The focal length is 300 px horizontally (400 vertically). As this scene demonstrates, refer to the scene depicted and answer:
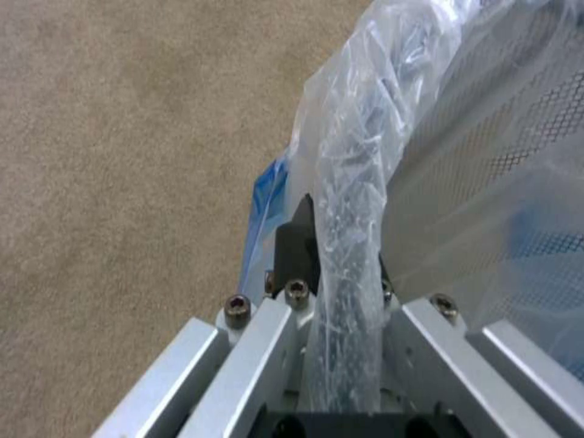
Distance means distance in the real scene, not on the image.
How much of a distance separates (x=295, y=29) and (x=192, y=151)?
24.2cm

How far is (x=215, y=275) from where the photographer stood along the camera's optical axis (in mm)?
357

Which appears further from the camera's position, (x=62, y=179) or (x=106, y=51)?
(x=106, y=51)

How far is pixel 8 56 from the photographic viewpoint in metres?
0.38

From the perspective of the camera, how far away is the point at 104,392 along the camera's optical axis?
0.990 ft

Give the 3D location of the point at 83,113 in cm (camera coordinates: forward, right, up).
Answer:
(37.8, -27.3, 10.5)

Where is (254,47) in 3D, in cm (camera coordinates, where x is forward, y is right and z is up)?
(46.6, -6.2, 20.6)

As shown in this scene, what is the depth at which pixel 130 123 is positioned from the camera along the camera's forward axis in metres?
0.39

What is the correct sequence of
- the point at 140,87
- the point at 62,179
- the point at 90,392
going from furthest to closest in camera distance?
the point at 140,87, the point at 62,179, the point at 90,392

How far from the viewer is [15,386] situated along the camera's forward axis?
0.941ft

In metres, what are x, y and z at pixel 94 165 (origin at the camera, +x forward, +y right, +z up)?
(0.363, -0.248, 0.052)

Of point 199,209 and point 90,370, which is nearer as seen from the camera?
point 90,370

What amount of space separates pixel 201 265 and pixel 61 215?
0.17 meters

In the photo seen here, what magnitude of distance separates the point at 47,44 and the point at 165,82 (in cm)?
15.7

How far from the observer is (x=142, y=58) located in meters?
0.42

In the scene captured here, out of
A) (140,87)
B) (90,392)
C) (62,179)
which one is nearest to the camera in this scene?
(90,392)

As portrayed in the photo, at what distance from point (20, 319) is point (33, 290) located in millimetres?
23

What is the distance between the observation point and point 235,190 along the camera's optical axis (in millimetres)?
393

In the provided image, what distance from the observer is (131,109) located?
1.291 feet

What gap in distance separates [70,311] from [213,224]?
0.551ft

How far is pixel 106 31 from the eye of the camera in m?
0.42

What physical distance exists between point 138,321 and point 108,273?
0.06 meters
